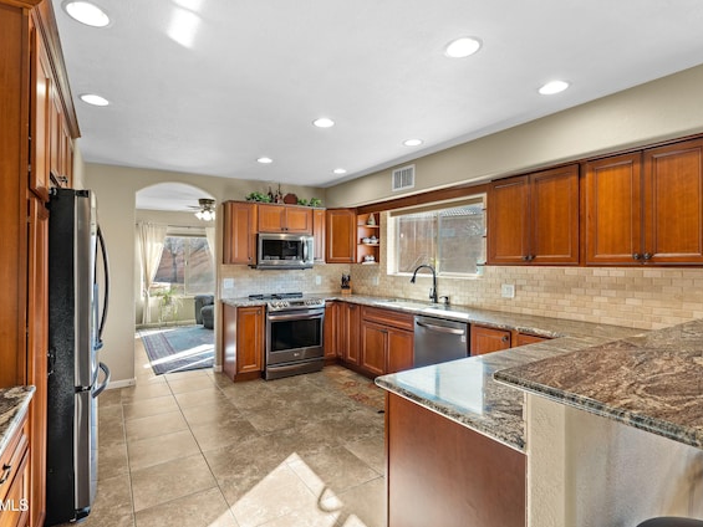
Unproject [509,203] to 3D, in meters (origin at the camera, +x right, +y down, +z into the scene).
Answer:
(1.33, -0.51, 3.27)

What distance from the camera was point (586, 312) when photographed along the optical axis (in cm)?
308

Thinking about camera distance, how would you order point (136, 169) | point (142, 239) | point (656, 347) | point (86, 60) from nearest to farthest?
point (656, 347) → point (86, 60) → point (136, 169) → point (142, 239)

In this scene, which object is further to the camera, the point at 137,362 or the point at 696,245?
the point at 137,362

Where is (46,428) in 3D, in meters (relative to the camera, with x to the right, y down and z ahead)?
(-1.57, 0.85, 1.89)

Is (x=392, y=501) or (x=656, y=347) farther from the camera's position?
(x=392, y=501)

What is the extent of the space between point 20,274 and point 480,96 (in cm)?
264

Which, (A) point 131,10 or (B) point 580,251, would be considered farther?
(B) point 580,251

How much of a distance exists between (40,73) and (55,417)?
65.1 inches

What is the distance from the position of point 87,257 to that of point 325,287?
151 inches

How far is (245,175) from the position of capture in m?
4.77

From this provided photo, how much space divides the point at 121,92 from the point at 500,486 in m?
2.88

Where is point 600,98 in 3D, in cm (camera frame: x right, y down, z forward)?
(163, -108, 256)

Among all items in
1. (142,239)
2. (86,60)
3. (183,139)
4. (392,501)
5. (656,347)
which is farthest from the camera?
(142,239)

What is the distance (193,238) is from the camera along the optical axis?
849 cm

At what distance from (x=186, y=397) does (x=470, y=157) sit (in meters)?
3.66

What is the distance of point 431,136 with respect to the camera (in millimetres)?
3309

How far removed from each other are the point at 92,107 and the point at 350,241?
3.32 meters

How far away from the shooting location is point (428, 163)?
389cm

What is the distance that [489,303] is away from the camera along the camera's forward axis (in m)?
3.82

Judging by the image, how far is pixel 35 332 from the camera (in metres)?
1.54

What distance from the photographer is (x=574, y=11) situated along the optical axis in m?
1.68

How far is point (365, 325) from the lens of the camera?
463 cm
